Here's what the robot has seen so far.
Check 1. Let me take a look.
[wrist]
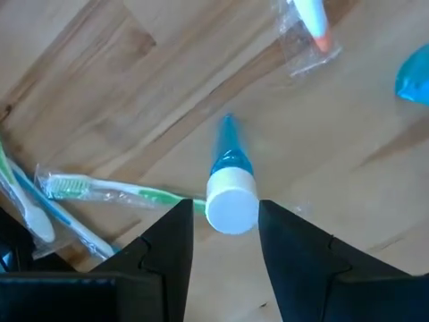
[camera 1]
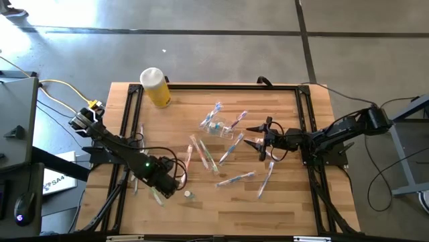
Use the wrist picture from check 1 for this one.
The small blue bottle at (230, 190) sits 0.009 meters from the gripper's fingertips.
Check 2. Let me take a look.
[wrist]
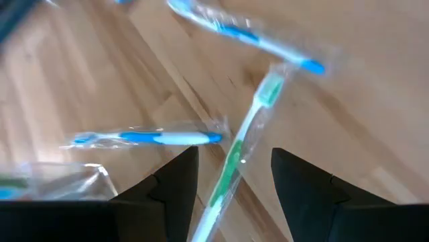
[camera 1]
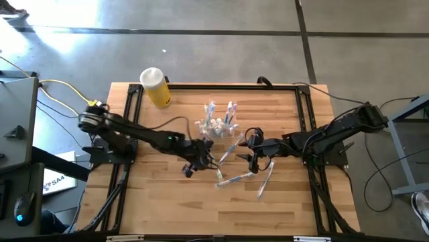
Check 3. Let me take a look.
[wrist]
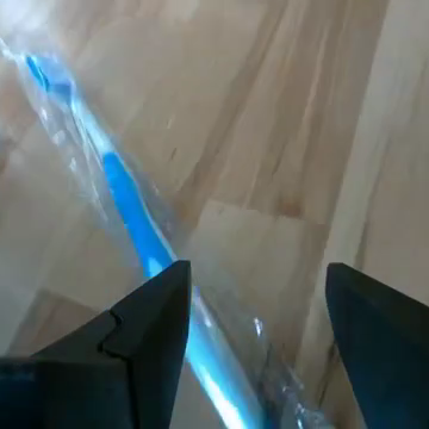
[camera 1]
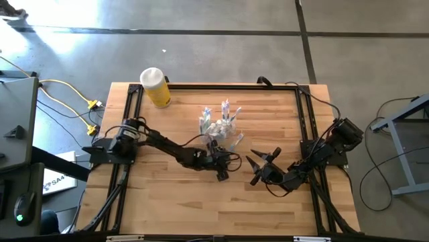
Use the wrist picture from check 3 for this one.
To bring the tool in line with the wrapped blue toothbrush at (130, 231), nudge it left.
